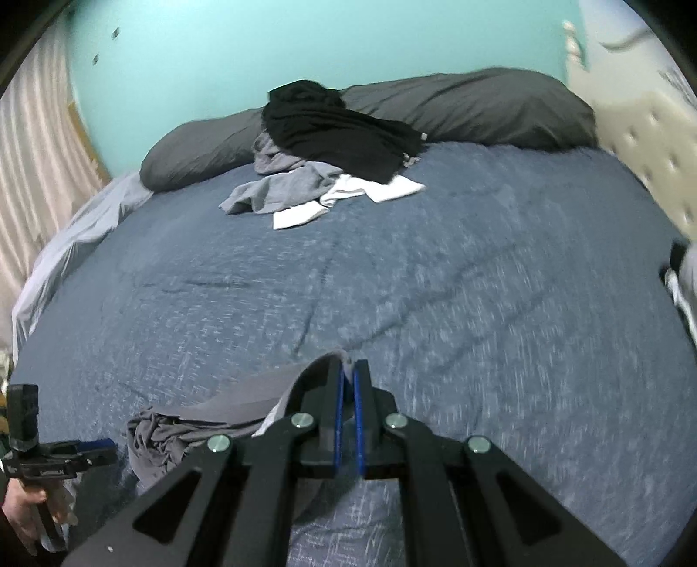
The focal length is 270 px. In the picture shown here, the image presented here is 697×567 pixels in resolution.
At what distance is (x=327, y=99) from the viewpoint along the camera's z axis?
2.045 feet

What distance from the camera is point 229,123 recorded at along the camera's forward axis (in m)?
0.800

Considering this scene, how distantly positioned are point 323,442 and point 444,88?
2.938 ft

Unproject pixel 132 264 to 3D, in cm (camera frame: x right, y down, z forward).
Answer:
(-56.1, -9.4, 53.1)

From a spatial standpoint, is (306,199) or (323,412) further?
(306,199)

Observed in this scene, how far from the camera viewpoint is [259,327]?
31.2 cm

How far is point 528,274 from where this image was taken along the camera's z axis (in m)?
0.286

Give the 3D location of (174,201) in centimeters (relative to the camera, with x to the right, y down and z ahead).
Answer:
(-64.5, -36.7, 79.8)

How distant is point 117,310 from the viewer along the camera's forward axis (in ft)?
1.320

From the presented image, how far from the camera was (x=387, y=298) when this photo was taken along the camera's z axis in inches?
12.01

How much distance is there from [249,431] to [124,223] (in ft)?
3.977

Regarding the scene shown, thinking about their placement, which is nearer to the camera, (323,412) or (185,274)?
(323,412)

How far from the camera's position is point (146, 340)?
0.329m

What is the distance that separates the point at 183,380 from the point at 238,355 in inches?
3.30

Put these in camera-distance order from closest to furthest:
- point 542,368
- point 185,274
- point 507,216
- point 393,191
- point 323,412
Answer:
point 323,412 < point 542,368 < point 507,216 < point 185,274 < point 393,191

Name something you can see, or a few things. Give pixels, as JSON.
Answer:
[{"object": "pale sheet", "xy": [74, 244]}, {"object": "garment", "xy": [191, 430]}]

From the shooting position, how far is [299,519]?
0.165 metres

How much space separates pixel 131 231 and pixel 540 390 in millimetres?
1170
